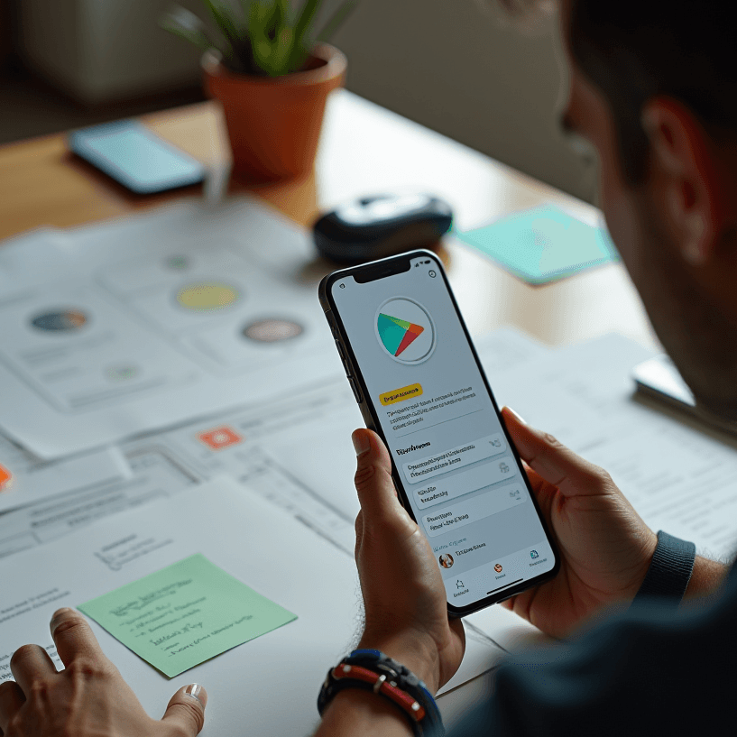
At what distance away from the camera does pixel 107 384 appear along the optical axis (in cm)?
104

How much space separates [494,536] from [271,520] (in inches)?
7.3

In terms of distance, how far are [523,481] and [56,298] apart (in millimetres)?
609

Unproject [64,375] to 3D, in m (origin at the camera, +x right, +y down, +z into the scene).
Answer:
(-0.29, 0.01, 1.05)

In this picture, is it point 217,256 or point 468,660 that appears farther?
point 217,256

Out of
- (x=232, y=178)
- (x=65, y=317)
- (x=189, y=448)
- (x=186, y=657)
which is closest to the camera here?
(x=186, y=657)

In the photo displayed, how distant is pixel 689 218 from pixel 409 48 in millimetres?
2446

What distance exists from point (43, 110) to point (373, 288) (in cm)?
298

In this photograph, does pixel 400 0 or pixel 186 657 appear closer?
pixel 186 657

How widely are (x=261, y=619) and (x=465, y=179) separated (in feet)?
2.94

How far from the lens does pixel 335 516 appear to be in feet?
2.86

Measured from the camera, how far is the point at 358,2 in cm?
294

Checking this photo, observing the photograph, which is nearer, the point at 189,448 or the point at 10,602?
the point at 10,602

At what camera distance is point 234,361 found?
3.56 feet

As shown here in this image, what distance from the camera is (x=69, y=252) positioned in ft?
4.15

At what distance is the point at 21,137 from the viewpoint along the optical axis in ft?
10.8

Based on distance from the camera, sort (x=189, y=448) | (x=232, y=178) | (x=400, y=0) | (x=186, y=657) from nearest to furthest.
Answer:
(x=186, y=657), (x=189, y=448), (x=232, y=178), (x=400, y=0)

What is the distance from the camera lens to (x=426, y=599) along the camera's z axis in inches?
27.4

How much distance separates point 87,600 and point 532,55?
6.58ft

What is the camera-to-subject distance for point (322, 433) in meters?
0.98

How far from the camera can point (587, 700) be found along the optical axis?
438 millimetres

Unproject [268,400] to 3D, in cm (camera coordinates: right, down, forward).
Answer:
(-9, 3, 102)

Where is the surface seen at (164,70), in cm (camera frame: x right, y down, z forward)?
(-67, -98, 355)
